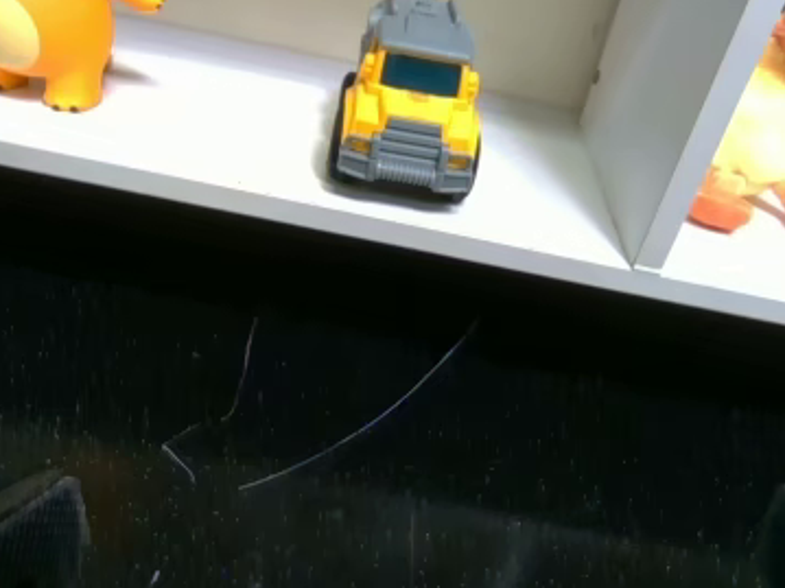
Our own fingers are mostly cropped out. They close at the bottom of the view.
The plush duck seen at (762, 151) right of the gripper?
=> yes
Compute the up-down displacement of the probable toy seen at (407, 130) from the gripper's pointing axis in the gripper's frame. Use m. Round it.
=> up by 0.01 meters
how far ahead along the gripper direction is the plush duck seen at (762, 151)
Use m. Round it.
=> 0.29 meters
